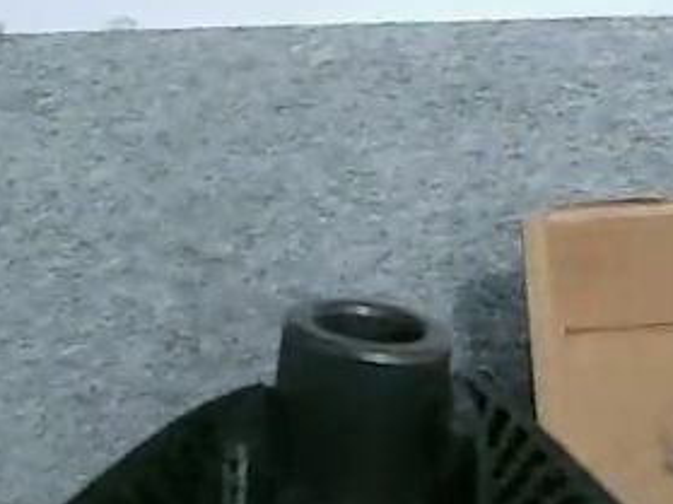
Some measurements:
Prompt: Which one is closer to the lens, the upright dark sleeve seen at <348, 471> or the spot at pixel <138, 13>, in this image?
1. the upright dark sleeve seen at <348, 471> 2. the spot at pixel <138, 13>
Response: 1. the upright dark sleeve seen at <348, 471>

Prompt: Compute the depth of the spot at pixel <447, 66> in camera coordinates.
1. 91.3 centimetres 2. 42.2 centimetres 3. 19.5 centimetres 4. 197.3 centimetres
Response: 2. 42.2 centimetres

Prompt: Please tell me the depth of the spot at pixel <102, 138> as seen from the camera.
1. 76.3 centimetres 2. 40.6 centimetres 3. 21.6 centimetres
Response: 2. 40.6 centimetres

